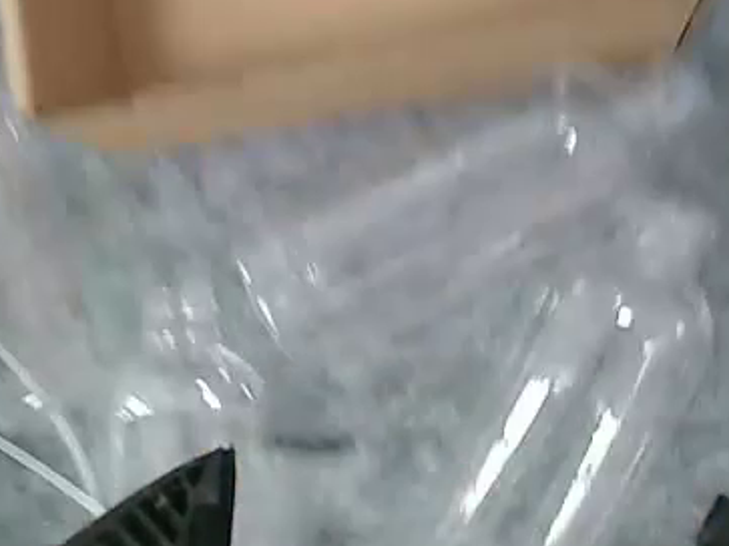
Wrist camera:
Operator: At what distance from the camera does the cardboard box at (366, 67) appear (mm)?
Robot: 225 millimetres
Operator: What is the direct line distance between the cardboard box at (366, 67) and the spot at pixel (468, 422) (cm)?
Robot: 9.3 centimetres
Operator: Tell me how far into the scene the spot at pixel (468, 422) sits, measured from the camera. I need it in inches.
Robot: 9.2 inches
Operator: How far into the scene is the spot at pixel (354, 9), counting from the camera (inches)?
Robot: 10.5 inches
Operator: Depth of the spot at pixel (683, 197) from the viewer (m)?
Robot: 0.224 metres
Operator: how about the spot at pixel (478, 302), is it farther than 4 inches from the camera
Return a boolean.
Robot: True
